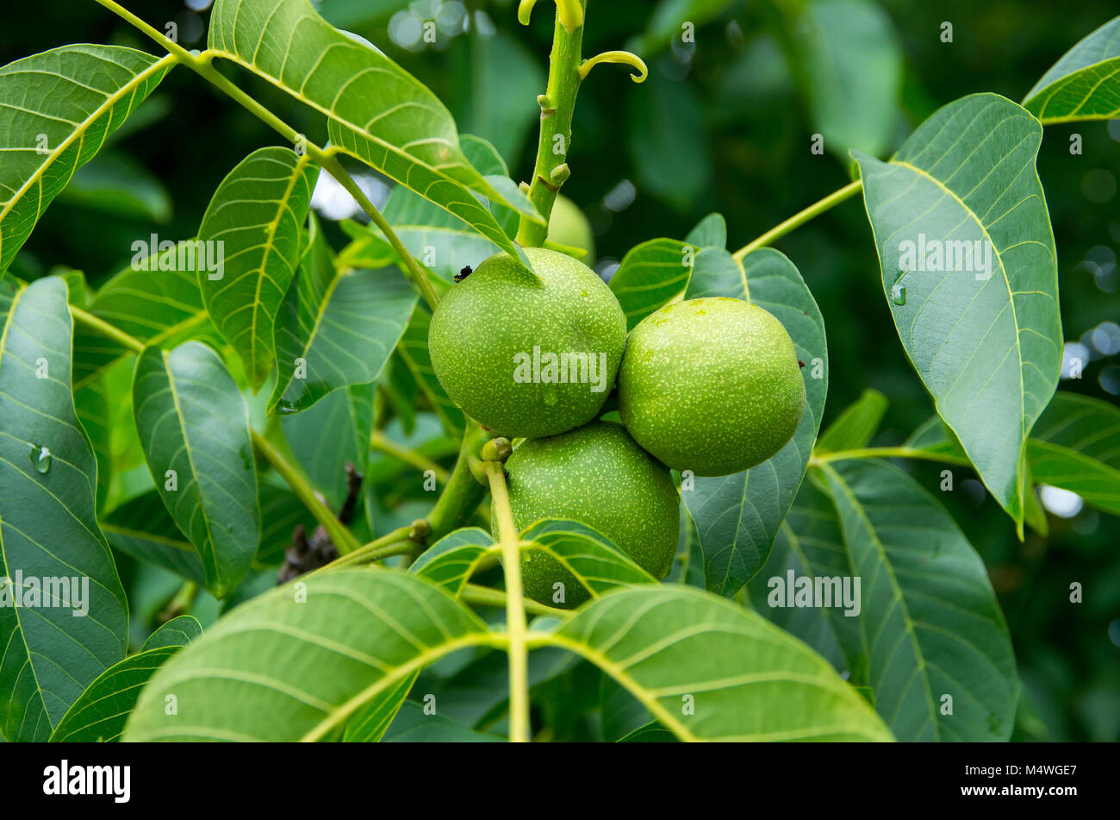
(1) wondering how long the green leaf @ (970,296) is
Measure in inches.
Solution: 3.7 inches
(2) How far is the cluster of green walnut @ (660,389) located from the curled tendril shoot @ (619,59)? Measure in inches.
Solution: 3.4 inches
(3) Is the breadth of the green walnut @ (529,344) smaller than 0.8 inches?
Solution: No
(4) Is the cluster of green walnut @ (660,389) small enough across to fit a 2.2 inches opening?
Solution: No
